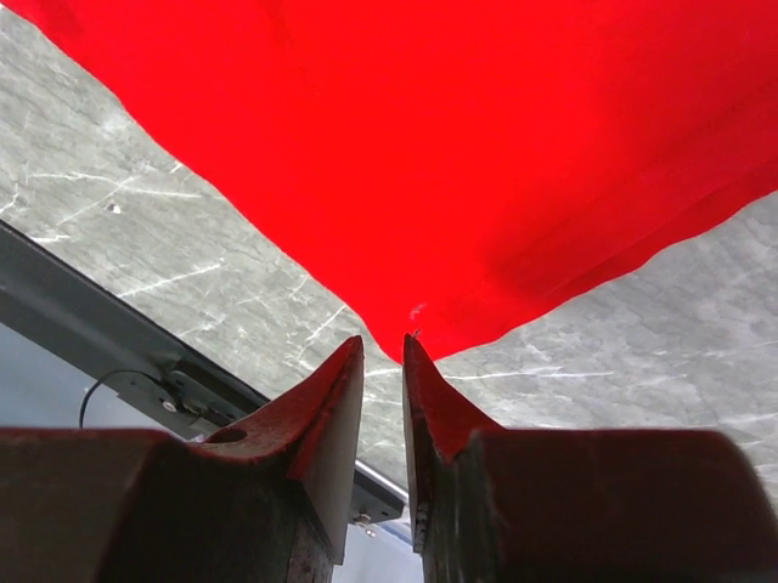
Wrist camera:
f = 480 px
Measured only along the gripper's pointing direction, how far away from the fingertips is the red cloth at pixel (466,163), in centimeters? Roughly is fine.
about 6 cm

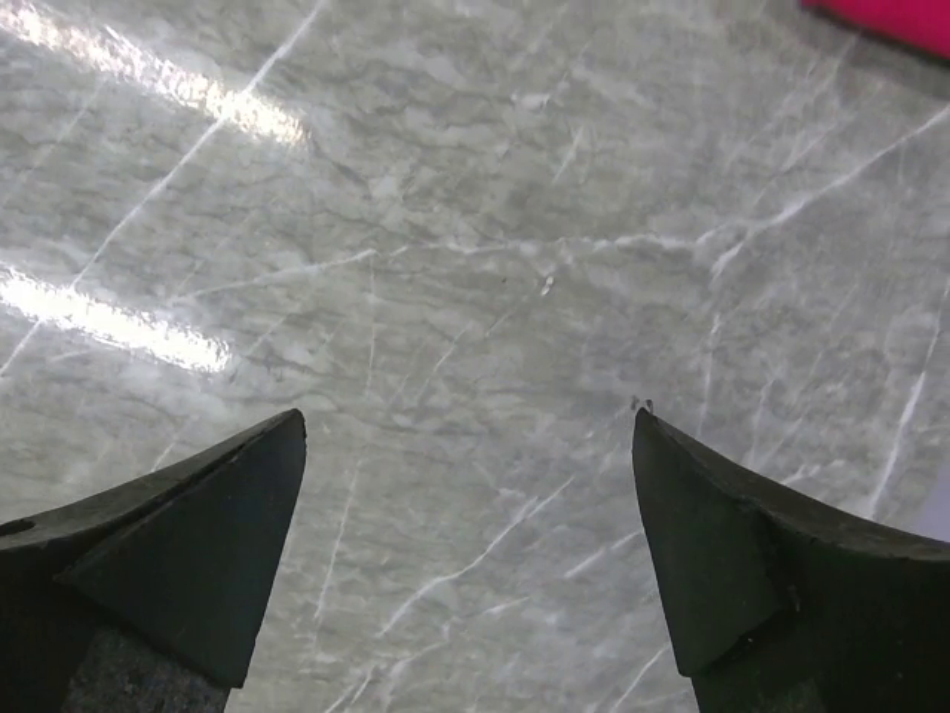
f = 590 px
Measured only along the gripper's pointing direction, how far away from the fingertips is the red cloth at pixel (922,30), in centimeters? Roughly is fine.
about 19 cm

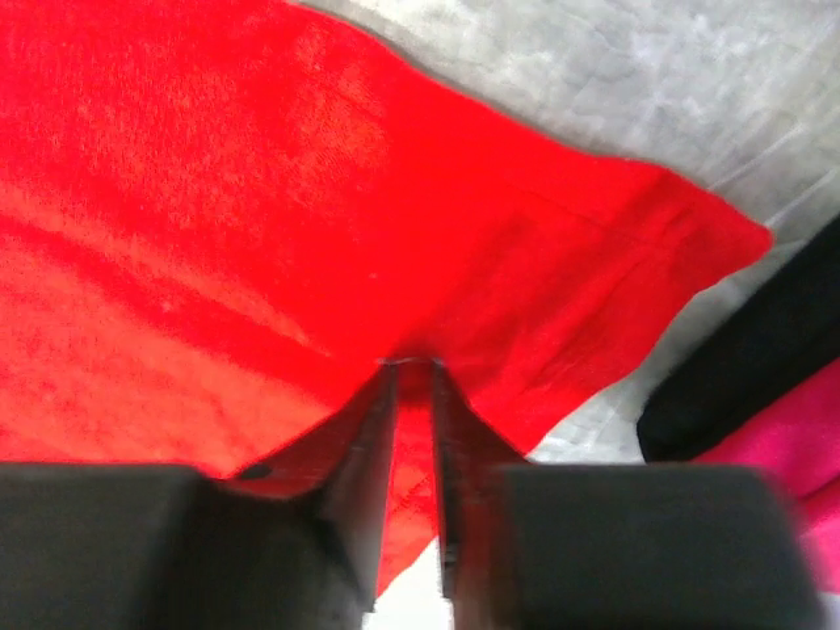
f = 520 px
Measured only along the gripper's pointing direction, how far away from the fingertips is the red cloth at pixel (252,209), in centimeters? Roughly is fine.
about 1 cm

